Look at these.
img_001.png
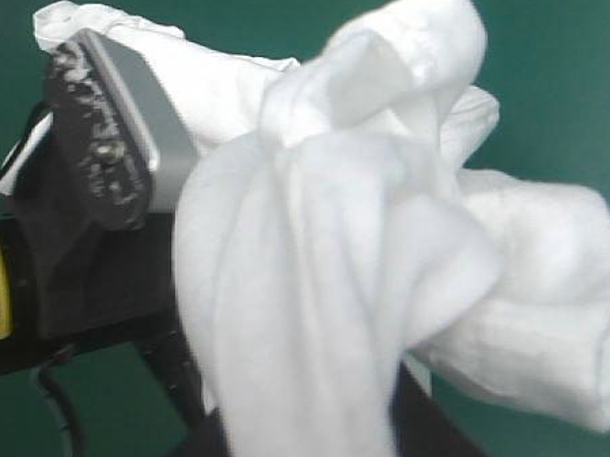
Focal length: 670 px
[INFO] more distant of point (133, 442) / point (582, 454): Point (133, 442)
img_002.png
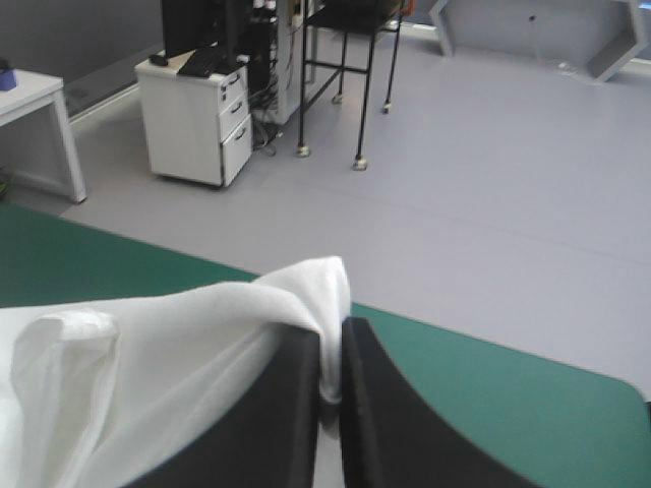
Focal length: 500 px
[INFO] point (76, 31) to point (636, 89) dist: 177.2 inches
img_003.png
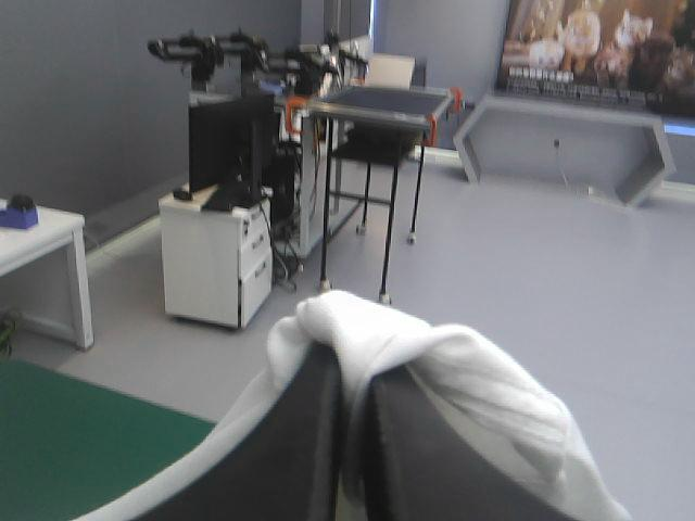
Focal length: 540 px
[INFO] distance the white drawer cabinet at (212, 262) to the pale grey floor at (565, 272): 90.2 inches
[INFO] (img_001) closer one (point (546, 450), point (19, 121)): Point (546, 450)
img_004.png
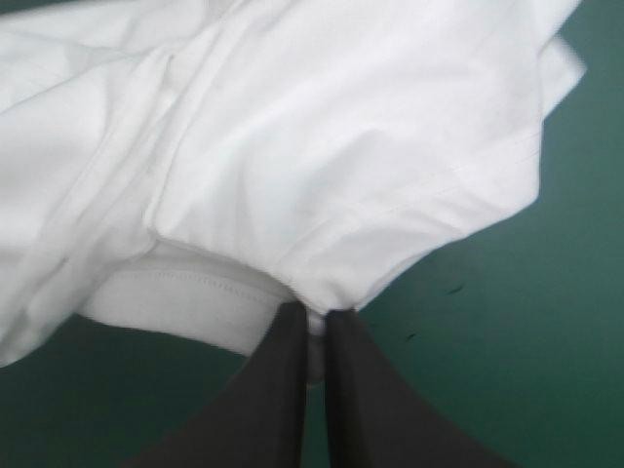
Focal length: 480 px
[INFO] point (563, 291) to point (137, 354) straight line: 8.4 inches
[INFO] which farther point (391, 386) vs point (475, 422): Point (475, 422)
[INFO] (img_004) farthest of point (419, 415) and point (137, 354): Point (137, 354)
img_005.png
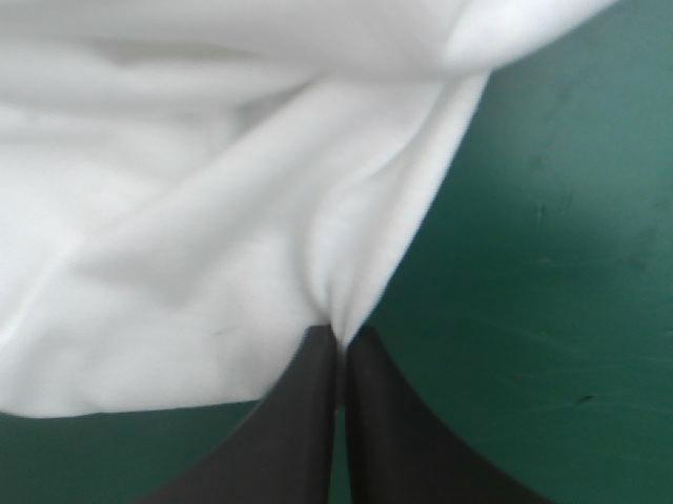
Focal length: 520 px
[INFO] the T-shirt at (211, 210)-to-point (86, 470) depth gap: 2.0 inches
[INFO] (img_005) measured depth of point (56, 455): 7.0 inches
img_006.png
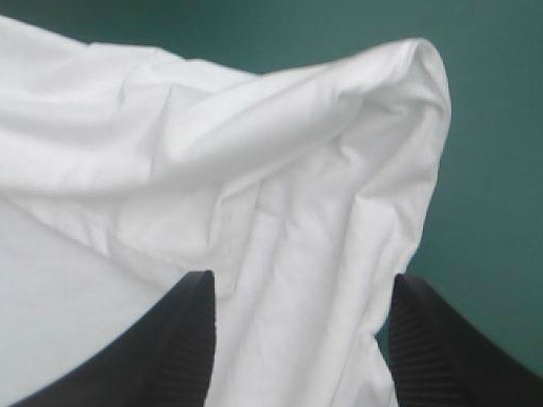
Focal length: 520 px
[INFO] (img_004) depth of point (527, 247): 9.0 inches
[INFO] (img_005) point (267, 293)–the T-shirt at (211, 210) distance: 1.0 inches
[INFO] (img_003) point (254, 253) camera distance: 106.5 inches
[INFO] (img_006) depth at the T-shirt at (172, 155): 10.3 inches
